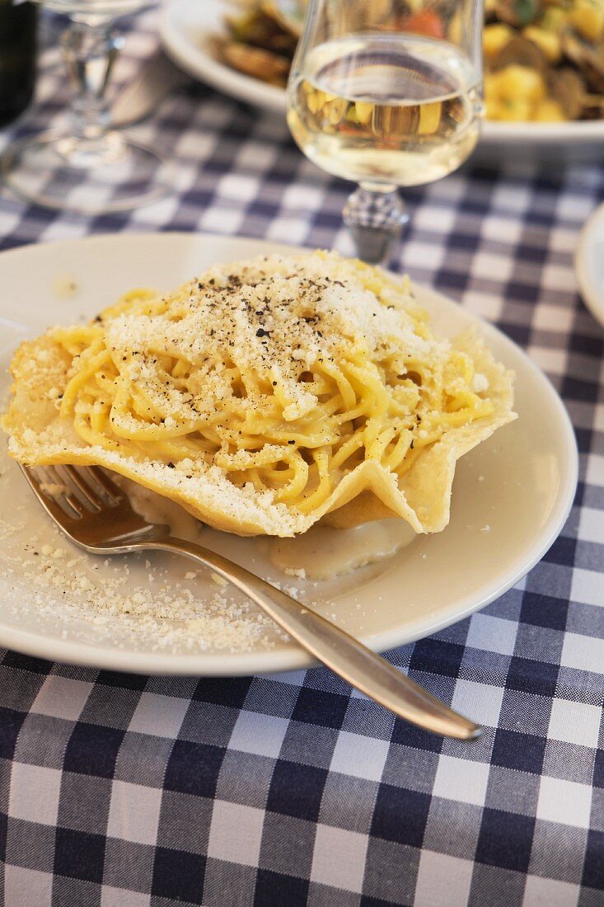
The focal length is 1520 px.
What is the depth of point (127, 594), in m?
0.503
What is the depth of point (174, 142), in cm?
83.8
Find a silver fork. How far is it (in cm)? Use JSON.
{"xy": [318, 636], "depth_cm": 46.7}
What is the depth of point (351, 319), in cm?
52.9
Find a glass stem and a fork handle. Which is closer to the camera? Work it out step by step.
Glass stem: at (91, 91), depth ≈ 80.5 cm
Fork handle: at (334, 647), depth ≈ 46.4 cm
Depths: 46.4 < 80.5
Answer: fork handle
